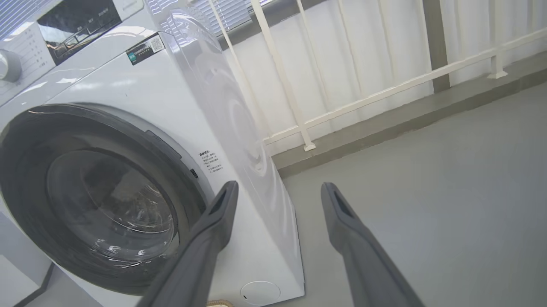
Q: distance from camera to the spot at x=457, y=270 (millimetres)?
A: 461 millimetres
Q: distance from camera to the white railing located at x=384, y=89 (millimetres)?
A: 1097 millimetres
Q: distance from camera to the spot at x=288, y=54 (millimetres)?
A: 1061 millimetres
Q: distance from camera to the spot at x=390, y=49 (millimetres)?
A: 1015 millimetres
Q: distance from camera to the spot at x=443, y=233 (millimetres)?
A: 555 millimetres
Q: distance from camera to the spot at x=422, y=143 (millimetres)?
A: 961 millimetres
